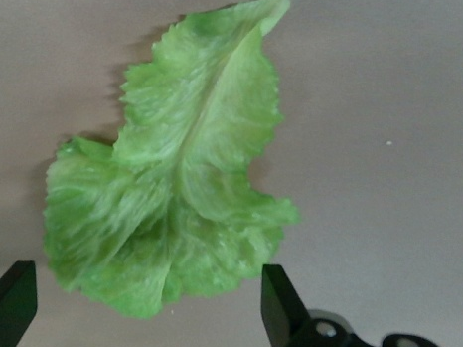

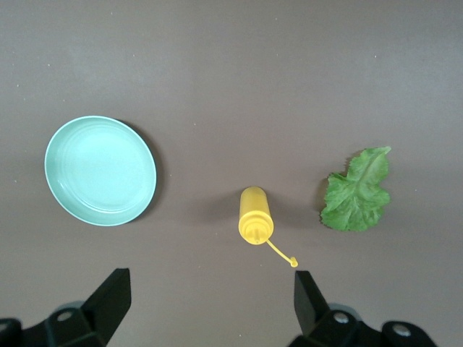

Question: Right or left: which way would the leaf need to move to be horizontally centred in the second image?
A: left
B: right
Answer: A

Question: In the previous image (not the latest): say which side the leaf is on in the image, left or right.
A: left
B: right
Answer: A

